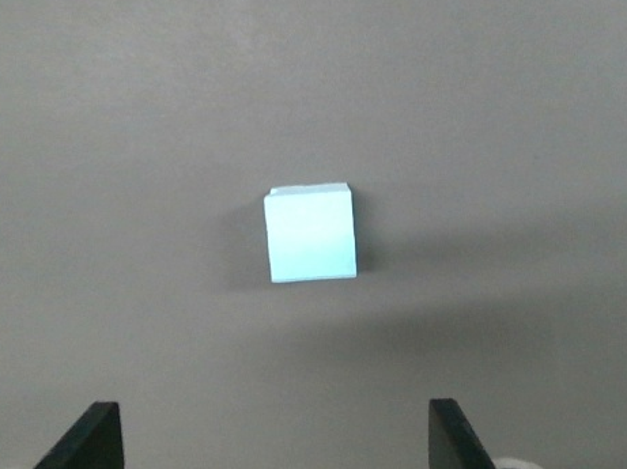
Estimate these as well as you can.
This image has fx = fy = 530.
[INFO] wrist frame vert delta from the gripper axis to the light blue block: 2.2 in up.
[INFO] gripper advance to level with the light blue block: 7.8 in.
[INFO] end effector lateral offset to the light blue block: 0.4 in to the right.
